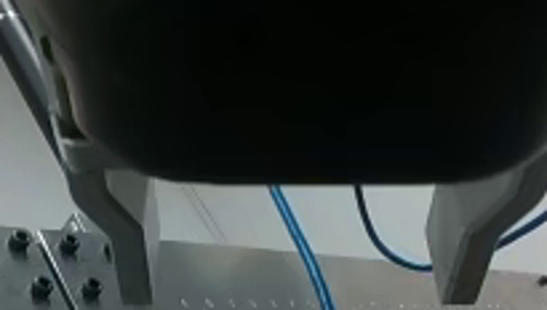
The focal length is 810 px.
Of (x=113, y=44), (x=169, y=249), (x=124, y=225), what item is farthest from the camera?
(x=169, y=249)

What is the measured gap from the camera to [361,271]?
0.63 metres

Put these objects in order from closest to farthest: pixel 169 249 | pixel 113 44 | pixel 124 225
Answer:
pixel 113 44 → pixel 124 225 → pixel 169 249

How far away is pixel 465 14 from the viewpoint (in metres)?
0.08

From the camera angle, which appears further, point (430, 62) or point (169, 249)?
point (169, 249)

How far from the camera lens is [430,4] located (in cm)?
7.7

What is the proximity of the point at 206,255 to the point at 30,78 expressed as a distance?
8.09 inches

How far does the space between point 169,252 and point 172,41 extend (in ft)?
1.33

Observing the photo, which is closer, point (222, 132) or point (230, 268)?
point (222, 132)

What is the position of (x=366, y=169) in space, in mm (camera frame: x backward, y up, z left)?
(-89, -2, -10)

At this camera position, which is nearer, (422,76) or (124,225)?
(422,76)

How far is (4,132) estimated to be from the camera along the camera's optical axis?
5.766 ft

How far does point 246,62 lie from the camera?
0.08 metres

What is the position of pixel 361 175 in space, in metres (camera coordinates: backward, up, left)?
(-0.090, -0.002, -0.010)

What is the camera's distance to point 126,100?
84mm

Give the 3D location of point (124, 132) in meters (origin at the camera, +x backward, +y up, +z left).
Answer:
(-0.088, 0.002, 0.016)

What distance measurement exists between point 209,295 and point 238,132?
1.283 ft

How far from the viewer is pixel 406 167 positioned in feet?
0.29

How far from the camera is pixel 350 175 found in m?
0.09

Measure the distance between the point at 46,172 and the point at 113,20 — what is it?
173.4 cm

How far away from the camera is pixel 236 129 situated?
8.5 cm

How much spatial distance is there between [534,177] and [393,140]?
0.06m
